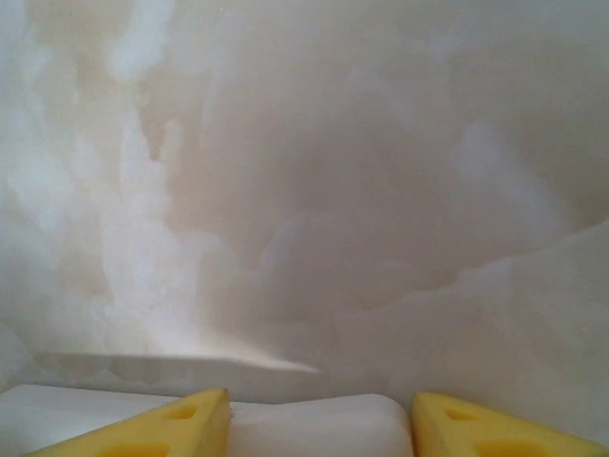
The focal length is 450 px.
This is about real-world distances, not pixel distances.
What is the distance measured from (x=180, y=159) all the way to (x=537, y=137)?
0.257ft

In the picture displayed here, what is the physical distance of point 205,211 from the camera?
0.361ft

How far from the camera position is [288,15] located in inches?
3.74

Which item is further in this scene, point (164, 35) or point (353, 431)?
point (164, 35)

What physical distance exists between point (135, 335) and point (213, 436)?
0.056 m

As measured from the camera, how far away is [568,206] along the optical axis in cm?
7.7

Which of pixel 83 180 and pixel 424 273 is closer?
pixel 424 273

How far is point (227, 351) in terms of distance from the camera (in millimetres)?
112

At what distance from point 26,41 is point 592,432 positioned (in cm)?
16.6

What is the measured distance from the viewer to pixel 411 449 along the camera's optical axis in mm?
87

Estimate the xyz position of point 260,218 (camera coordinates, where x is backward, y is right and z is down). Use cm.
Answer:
(-10.3, -1.0, -0.2)

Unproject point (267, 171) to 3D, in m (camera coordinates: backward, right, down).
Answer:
(-0.101, -0.008, -0.013)

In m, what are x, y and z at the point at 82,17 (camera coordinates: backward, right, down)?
(-0.120, -0.058, -0.055)

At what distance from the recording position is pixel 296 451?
0.292 feet

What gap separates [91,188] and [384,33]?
8.8 centimetres

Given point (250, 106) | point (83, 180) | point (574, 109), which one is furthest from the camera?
point (83, 180)

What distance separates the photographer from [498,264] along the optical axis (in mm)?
83

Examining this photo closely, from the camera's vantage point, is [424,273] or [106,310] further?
[106,310]

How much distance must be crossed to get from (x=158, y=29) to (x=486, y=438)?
11.0cm

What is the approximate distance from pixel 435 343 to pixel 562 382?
0.024m

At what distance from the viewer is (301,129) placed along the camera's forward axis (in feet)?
0.317

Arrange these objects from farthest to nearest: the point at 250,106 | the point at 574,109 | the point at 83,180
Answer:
the point at 83,180
the point at 250,106
the point at 574,109

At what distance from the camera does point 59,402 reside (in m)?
0.126
